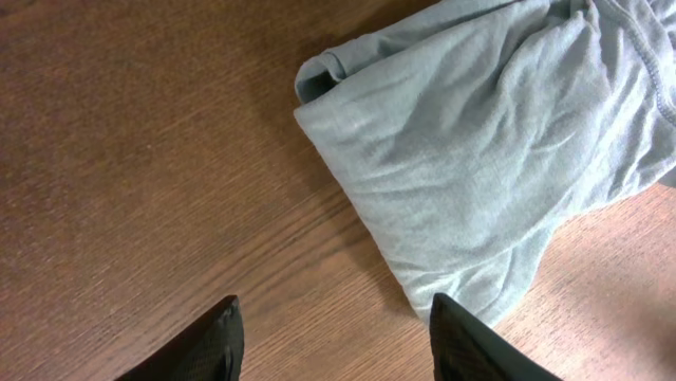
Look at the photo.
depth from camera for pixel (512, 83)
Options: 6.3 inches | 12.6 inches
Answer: 6.3 inches
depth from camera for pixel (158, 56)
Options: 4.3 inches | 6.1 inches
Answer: 6.1 inches
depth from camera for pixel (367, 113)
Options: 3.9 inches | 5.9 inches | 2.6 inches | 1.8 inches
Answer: 5.9 inches
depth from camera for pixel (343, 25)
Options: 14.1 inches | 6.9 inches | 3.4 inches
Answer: 6.9 inches
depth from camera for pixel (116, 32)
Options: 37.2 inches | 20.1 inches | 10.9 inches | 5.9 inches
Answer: 5.9 inches
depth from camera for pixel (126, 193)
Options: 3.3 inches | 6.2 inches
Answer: 6.2 inches
